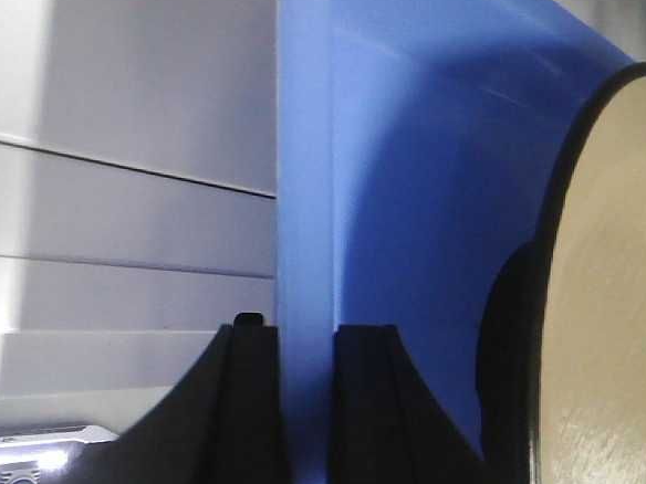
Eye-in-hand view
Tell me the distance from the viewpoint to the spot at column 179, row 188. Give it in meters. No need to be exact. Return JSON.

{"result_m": 0.24}

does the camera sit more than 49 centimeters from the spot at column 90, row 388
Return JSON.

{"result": false}

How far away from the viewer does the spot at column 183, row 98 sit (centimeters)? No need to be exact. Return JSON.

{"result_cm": 24}

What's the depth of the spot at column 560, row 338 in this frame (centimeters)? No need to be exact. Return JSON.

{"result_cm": 18}

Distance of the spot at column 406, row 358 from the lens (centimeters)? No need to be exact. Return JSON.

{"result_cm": 9}

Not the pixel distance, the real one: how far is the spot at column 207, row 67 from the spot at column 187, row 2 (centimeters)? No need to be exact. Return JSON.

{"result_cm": 3}

